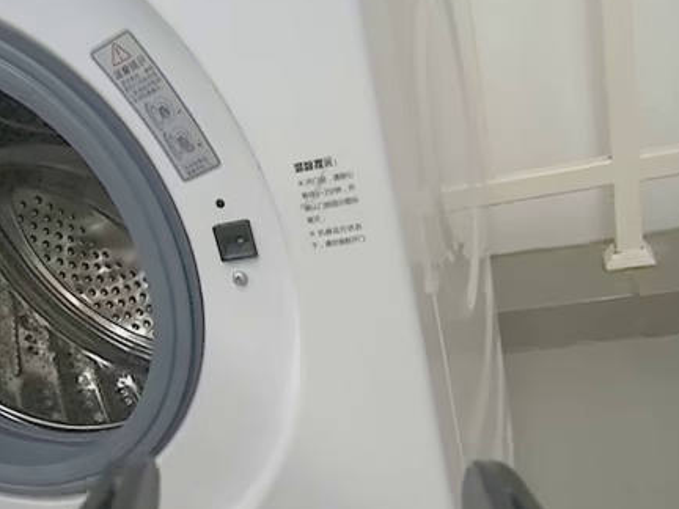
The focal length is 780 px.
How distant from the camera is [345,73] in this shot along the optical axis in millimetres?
360

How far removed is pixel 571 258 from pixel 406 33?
2.881 feet

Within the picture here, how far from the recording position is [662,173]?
112.9 cm

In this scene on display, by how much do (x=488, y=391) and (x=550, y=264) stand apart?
613 mm

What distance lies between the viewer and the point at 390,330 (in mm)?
402

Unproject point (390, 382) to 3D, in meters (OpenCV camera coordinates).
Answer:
(0.027, 0.069, 0.414)

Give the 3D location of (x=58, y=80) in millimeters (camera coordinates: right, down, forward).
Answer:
(-145, -89, 403)

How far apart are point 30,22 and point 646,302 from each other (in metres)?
0.93

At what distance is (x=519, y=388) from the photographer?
1.06m

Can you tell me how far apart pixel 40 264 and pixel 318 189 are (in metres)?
0.55

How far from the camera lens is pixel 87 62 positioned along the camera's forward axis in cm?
39.9

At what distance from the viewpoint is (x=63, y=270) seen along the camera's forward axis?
0.83 metres

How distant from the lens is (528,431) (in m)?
0.96

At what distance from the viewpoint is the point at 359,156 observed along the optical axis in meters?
0.37

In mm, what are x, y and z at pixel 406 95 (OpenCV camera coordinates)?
(32, -77, 399)

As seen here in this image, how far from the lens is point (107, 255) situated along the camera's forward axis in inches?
31.96
